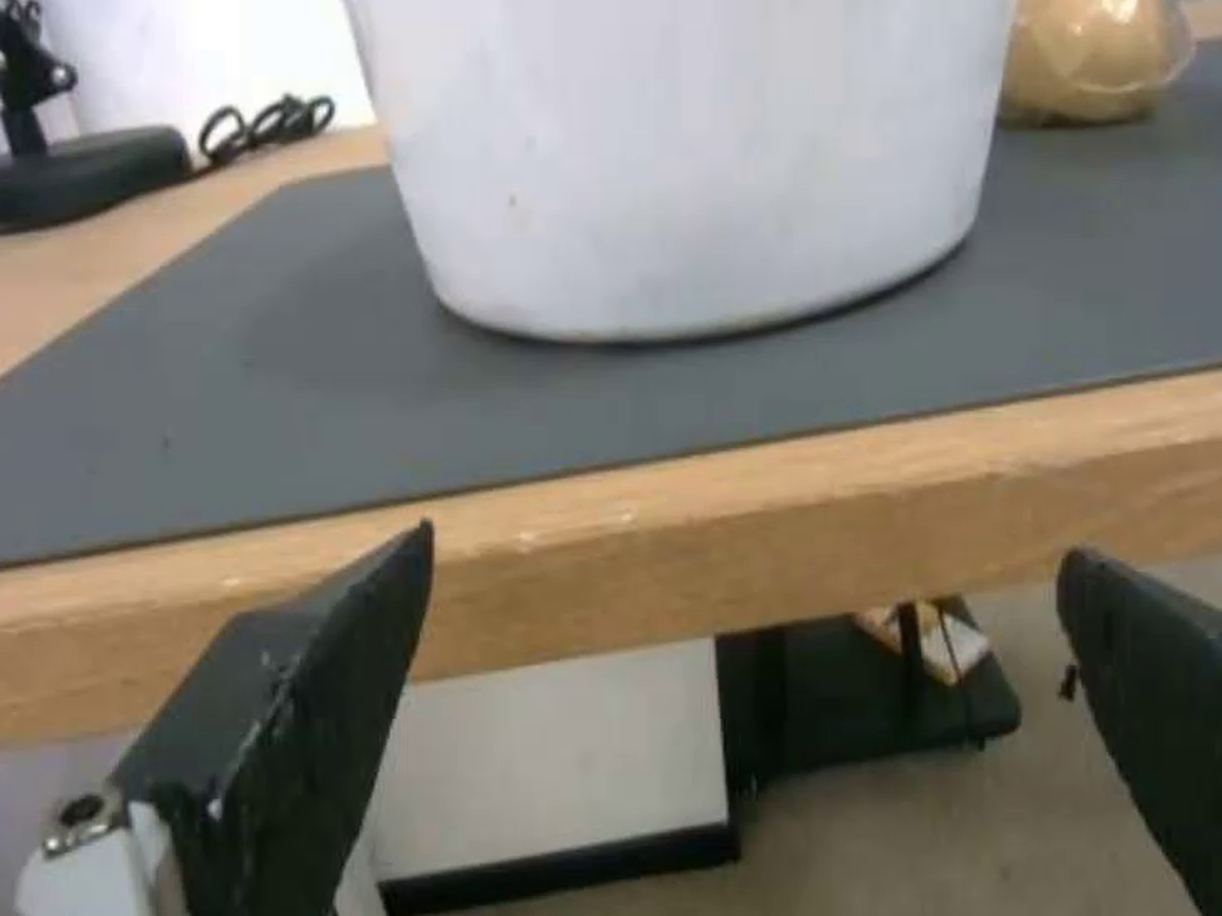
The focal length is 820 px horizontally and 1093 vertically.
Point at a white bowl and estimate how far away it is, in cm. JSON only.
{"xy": [681, 137], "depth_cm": 20.5}
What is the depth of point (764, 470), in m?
0.179
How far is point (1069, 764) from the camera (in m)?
1.175
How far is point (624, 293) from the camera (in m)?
0.226
